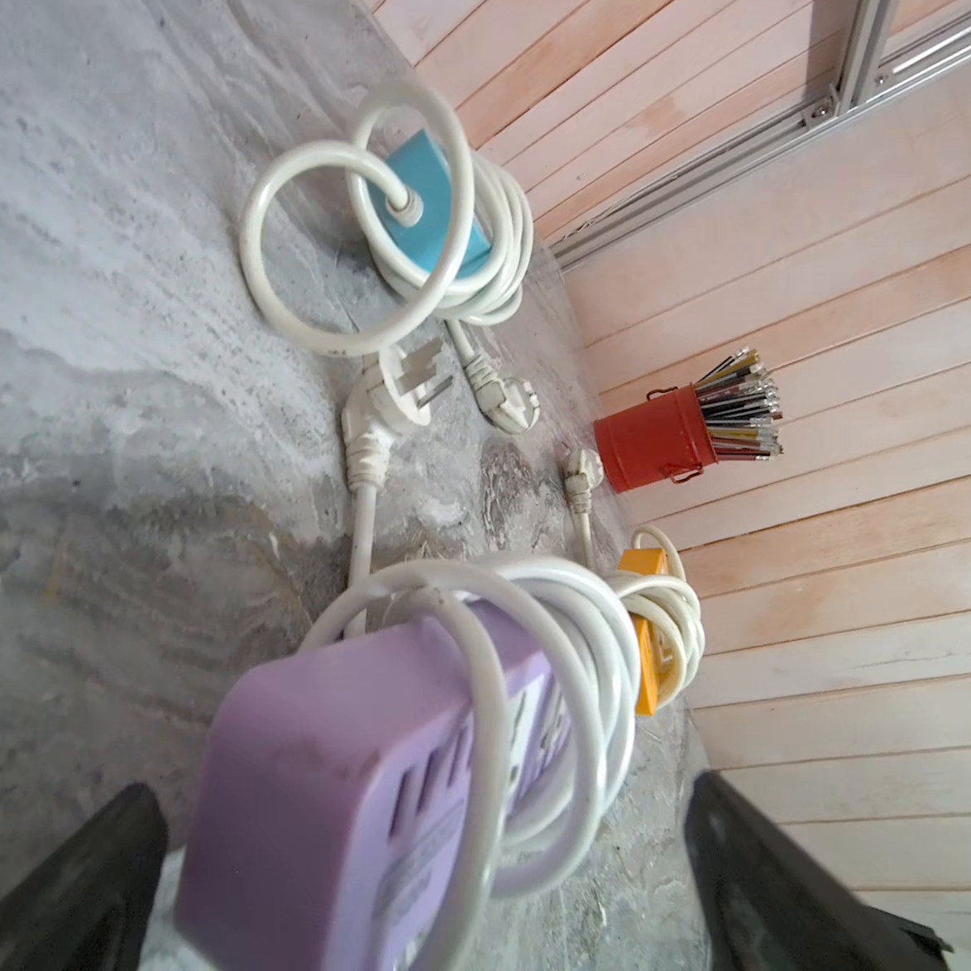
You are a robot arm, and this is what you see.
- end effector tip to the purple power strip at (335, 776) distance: 21 mm
